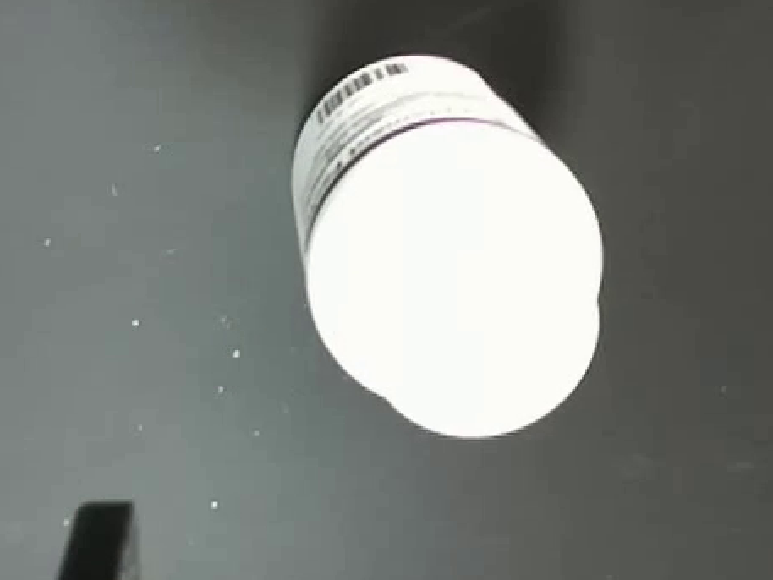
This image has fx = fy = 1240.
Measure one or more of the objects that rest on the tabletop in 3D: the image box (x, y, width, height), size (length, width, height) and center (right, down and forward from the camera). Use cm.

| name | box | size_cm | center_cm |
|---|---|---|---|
| white pill bottle | [291, 56, 311, 382] | [5.0, 5.0, 10.0] | [0.7, -1.5, 26.0] |

